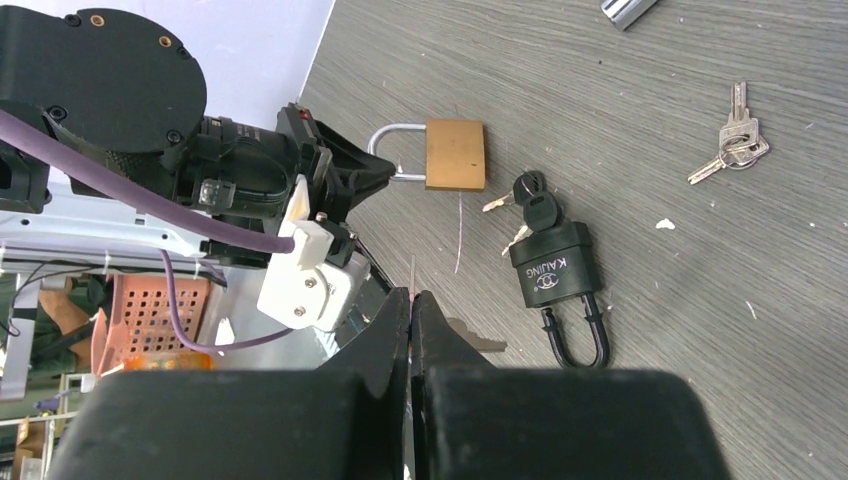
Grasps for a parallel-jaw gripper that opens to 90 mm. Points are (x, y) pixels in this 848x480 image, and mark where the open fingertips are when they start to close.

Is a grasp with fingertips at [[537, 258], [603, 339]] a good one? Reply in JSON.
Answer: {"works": false, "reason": "too_narrow"}

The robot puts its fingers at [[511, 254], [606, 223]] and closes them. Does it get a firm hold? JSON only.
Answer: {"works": true}

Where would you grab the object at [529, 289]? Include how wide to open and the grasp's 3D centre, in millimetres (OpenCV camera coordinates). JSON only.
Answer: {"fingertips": [[517, 291], [618, 247]], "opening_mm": 83, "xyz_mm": [102, 19, 306]}

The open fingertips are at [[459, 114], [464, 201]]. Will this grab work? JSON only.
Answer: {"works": true}

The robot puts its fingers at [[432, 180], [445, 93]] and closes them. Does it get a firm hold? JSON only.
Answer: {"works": false, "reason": "slips"}

